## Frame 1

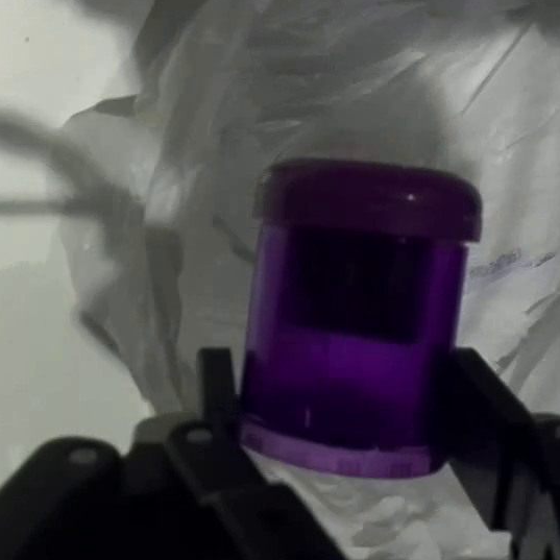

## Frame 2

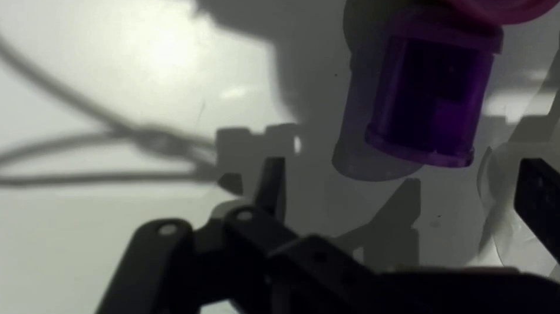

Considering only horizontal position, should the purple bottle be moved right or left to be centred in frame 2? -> left
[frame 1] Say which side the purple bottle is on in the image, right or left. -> right
